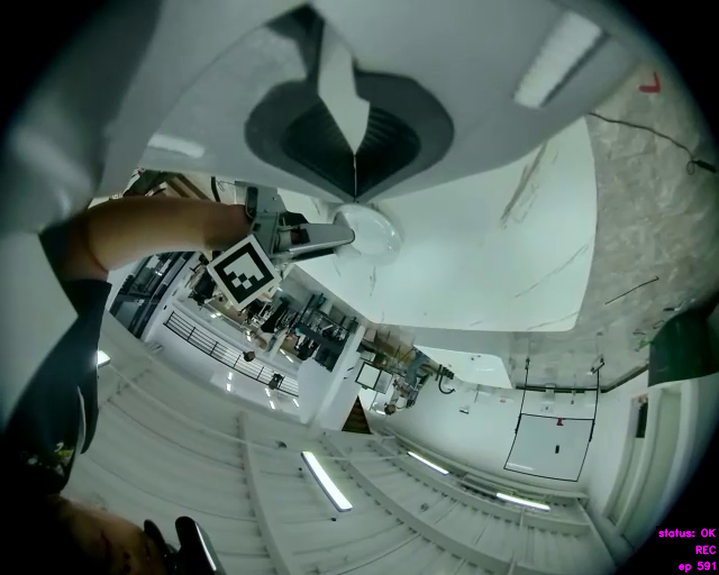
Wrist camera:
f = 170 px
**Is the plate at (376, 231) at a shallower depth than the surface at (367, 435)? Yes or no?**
yes

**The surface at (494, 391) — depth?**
3.37 m

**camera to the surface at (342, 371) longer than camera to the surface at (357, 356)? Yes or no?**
no

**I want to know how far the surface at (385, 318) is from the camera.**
0.67 m

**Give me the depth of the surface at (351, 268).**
0.47 m

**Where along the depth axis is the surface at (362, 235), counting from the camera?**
0.32 m

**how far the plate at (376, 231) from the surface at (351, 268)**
0.18 m

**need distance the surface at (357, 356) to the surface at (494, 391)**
3.90 m

